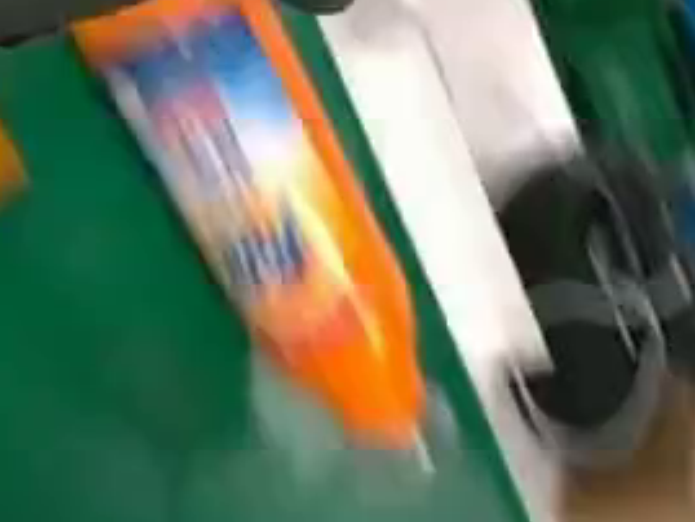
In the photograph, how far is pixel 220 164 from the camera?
54.3cm

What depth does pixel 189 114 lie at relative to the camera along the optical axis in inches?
21.12

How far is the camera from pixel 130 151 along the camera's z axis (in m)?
0.564

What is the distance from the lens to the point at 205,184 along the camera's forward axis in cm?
55.2

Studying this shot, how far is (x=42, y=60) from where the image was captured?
0.521 meters
